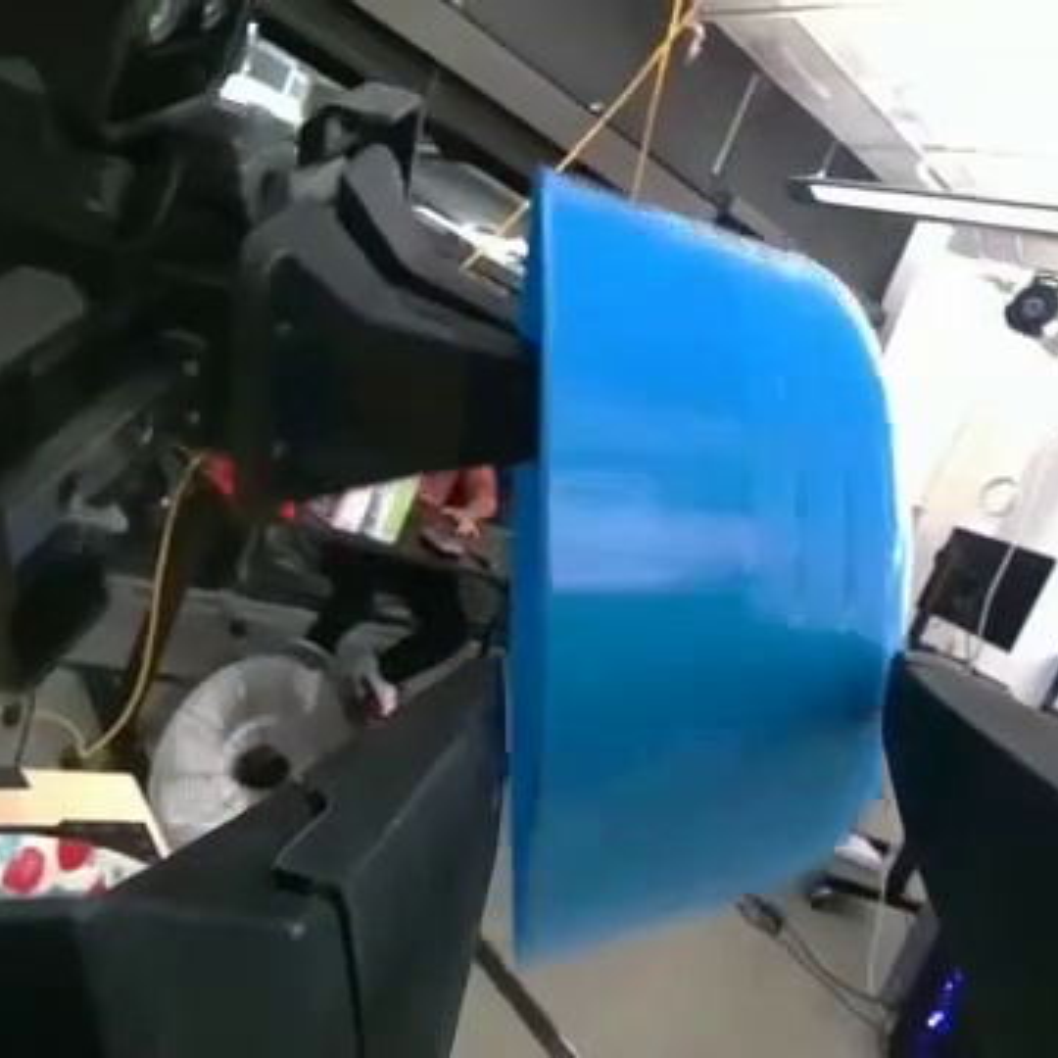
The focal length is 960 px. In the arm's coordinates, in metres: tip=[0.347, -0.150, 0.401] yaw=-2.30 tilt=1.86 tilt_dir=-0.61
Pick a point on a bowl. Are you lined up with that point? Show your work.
Bowl: pixel (686, 559)
Spot straight below the gripper: (709, 694)
Error right in the image: about -0.010 m
Error up in the image: about -0.009 m (measured in the arm's xy plane; from this camera angle, the point appears above the landing spot)
Image right, in the arm's axes = (cos(yaw), sin(yaw)) = (cos(-2.30), sin(-2.30)) = (-0.666, -0.746)
Image up, in the arm's axes = (-sin(yaw), cos(yaw)) = (0.746, -0.666)
Move = error right * image right + error up * image up = -0.010 * (-0.666, -0.746) + (-0.009) * (0.746, -0.666) = (0.000, 0.013) m
New position = tip + move = (0.347, -0.150) + (0.000, 0.013) = (0.347, -0.137) m
Length of the move = sqrt(0.000^2 + 0.013^2) = 0.013 m
Lined up (within 0.02 m)? 0.013 < 0.02, so yes
